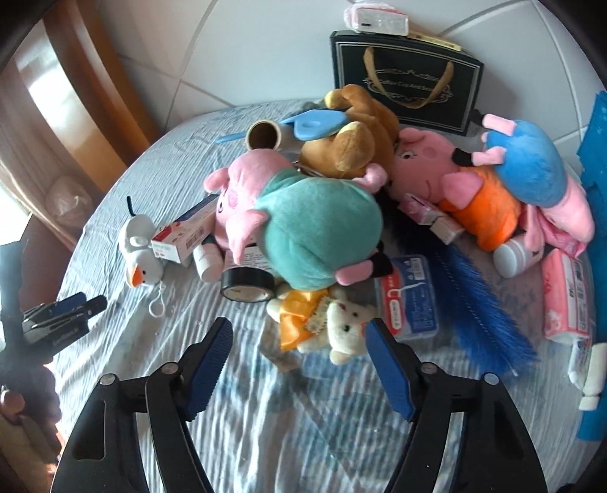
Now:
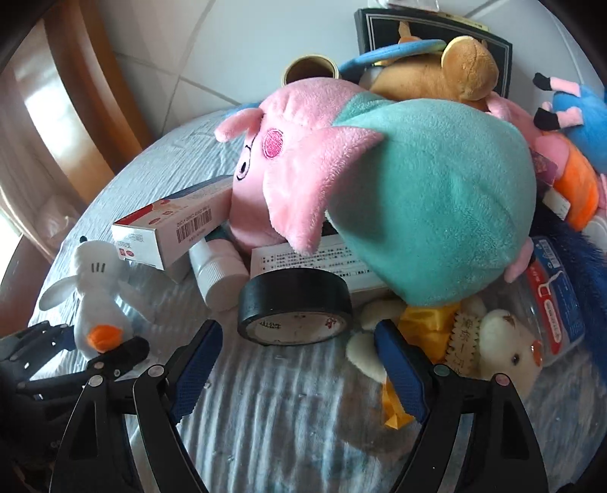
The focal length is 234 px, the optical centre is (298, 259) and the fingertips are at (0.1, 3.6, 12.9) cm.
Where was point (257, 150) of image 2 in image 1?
[226, 199]
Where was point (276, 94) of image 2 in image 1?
[235, 167]
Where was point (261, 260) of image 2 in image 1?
[230, 257]
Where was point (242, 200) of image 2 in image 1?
[220, 223]
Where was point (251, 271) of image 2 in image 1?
[225, 262]
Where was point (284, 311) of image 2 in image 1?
[241, 285]
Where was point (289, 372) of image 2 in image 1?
[240, 316]
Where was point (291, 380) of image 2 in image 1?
[241, 320]
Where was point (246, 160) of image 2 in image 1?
[222, 201]
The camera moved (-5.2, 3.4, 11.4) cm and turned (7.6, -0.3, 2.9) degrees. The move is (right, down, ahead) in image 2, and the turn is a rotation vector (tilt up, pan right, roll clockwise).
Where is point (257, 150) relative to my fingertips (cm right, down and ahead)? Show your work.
Same point in image 1: (226, 199)
Lens distortion: small
Corrected for the turn = (226, 199) rotated by (-7.6, 0.3, -2.9) degrees = (227, 235)
Disparity in y = 235 − 150 = 85 px
Pixels from centre = 235 − 259 = -24 px
Depth = (focal length × move down − pixels from centre × move ahead) / disparity = (234 × 3.4 − (-24) × 11.4) / 85 = (795.6 − (-273.6)) / 85 = 1069.2 / 85 = 12.6 cm
Right of the camera ≈ -2.4 cm
Down from the camera ≈ -6.4 cm
Offset = (right, down, depth) − fingertips = (-2.4, -6.4, 12.6) − (0.1, 3.6, 12.9) = (-2.5, -10.0, -0.3) cm
Would the fingertips close on that exact spot? no
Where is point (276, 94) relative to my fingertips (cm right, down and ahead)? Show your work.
Same point in image 1: (235, 167)
Lens distortion: too large to triangulate
Depth by eye ≈ 11.0 cm
Right of the camera ≈ -1.2 cm
Down from the camera ≈ -9.4 cm
Offset = (right, down, depth) − fingertips = (-1.2, -9.4, 11.0) − (0.1, 3.6, 12.9) = (-1.3, -13.0, -1.9) cm
Would the fingertips close on that exact spot? no
